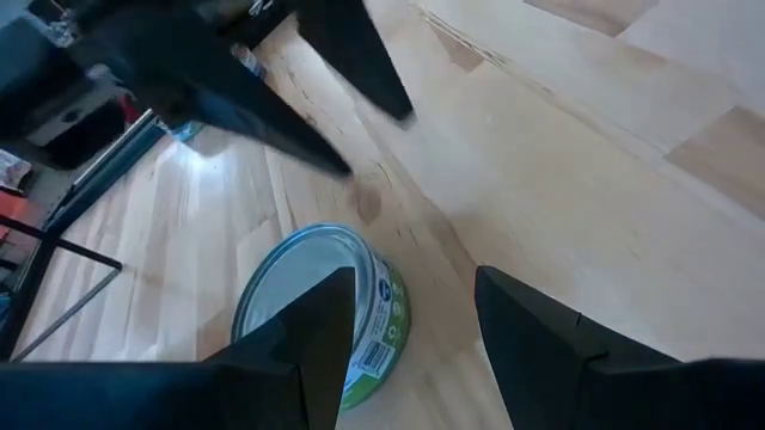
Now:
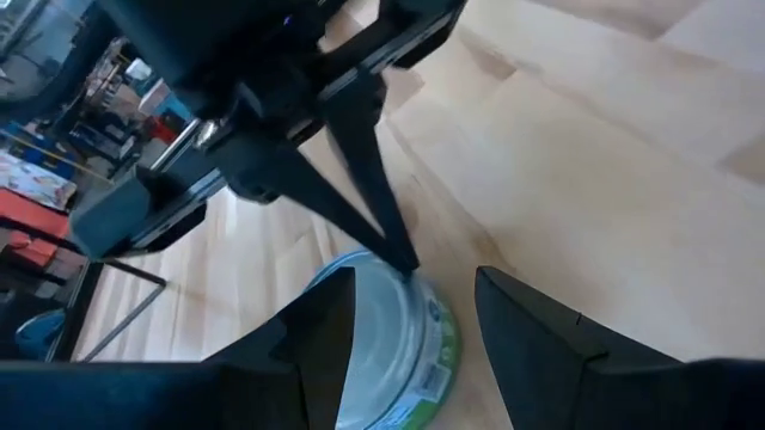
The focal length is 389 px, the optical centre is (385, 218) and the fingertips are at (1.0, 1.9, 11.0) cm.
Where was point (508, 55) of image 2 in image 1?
[477, 45]
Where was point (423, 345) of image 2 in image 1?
[368, 323]
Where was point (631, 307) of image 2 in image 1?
[586, 293]
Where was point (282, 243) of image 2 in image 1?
[245, 226]
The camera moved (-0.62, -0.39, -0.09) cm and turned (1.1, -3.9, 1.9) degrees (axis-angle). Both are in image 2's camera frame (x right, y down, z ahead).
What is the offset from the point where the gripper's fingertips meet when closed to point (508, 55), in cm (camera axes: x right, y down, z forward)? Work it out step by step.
In image 1: (477, 45)
Lens distortion: small
Corrected for the turn = (477, 45) rotated by (-1.1, 3.9, -1.9) degrees = (499, 47)
Shift in x = 499 - 508 = -9 px, too small to triangulate
Depth: about 25.2 cm
Right of the camera: about 8.1 cm
Down from the camera: about -10.7 cm
From the fingertips = (right, down, depth) - fingertips = (8.1, -10.7, 25.2) - (1.0, 1.9, 11.0) = (7.1, -12.6, 14.2) cm
Between the fingers? no
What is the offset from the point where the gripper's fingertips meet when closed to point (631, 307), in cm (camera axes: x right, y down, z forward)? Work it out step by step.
In image 1: (586, 293)
Lens distortion: small, but the point shifts too little to triangulate reliably
Depth: about 13.9 cm
Right of the camera = (x - centre x) * depth / focal length = (631 - 385) * 13.9 / 389 = 8.8 cm
Down from the camera = (y - centre y) * depth / focal length = (307 - 218) * 13.9 / 389 = 3.2 cm
From the fingertips = (right, down, depth) - fingertips = (8.8, 3.2, 13.9) - (1.0, 1.9, 11.0) = (7.8, 1.3, 2.9) cm
Between the fingers? no
